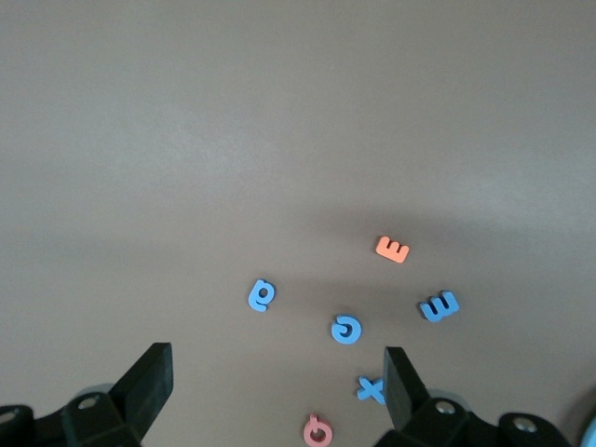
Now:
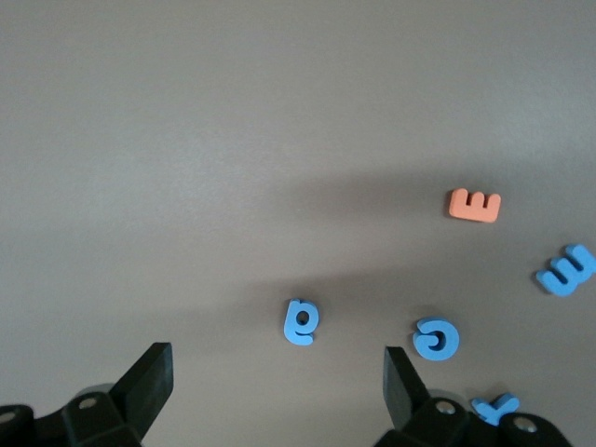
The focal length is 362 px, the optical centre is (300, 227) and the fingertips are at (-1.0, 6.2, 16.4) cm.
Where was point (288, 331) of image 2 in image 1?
[251, 299]
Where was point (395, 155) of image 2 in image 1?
[351, 204]
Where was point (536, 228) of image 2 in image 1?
[427, 274]
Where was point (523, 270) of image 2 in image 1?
[413, 299]
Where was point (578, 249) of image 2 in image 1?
[449, 294]
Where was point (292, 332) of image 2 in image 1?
[254, 301]
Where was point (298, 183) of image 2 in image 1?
[284, 204]
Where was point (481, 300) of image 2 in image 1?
[382, 311]
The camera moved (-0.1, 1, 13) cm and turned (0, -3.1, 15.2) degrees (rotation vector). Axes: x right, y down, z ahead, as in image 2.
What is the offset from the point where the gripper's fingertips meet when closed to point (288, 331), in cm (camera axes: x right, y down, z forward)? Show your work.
Match in image 1: (251, 299)
Lens distortion: small
Corrected for the turn = (251, 299) rotated by (0, 3.1, -15.2) degrees = (291, 306)
Disparity in y = 306 - 331 = -25 px
Pixels from centre = 306 - 227 = 79 px
Depth = (focal length * move down - pixels from centre * move ahead) / disparity = (362 * 1 - 79 * 13) / (-25) = (362 - 1027) / (-25) = -665 / (-25) = 26.6 cm
Right of the camera = (x - centre x) * depth / focal length = (288 - 300) * 26.6 / 362 = -0.9 cm
Down from the camera = (y - centre y) * depth / focal length = (331 - 227) * 26.6 / 362 = 7.6 cm
From the fingertips = (right, down, depth) - fingertips = (-0.9, 7.6, 26.6) - (-1.0, 6.2, 16.4) = (0.1, 1.4, 10.2) cm
Between the fingers? no
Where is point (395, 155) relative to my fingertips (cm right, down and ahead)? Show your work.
Match in image 1: (351, 204)
Lens distortion: small
Corrected for the turn = (351, 204) rotated by (0, 3.1, -15.2) degrees = (363, 189)
Disparity in y = 189 - 155 = 34 px
Pixels from centre = 189 - 227 = -38 px
Depth = (focal length * move down - pixels from centre * move ahead) / disparity = (362 * 1 - (-38) * 13) / 34 = (362 - (-494)) / 34 = 856 / 34 = 25.2 cm
Right of the camera = (x - centre x) * depth / focal length = (395 - 300) * 25.2 / 362 = 6.6 cm
Down from the camera = (y - centre y) * depth / focal length = (155 - 227) * 25.2 / 362 = -5.0 cm
From the fingertips = (right, down, depth) - fingertips = (6.6, -5.0, 25.2) - (-1.0, 6.2, 16.4) = (7.6, -11.2, 8.8) cm
Between the fingers? no
